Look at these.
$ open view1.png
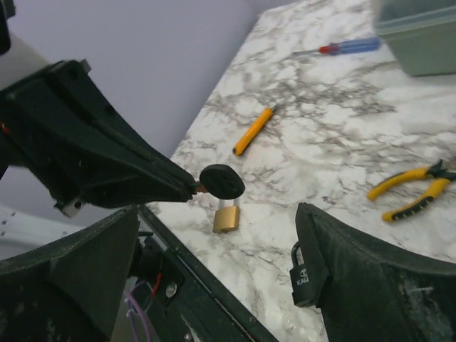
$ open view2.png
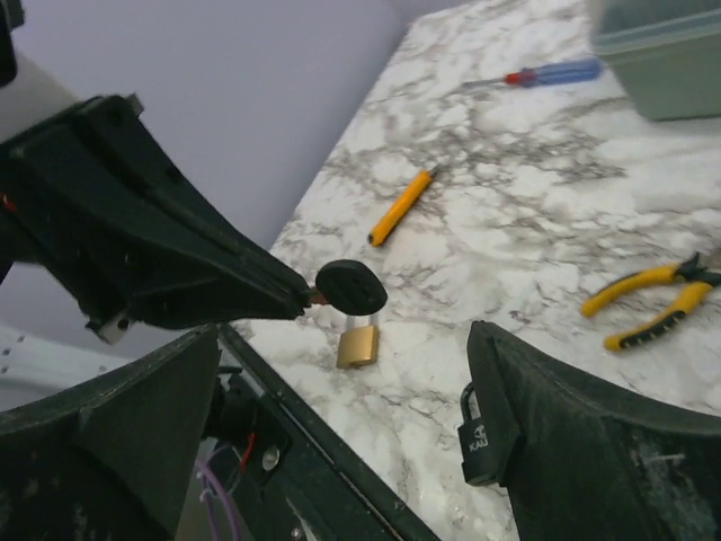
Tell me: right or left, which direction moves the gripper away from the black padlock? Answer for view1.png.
Left
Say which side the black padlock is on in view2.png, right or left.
Right
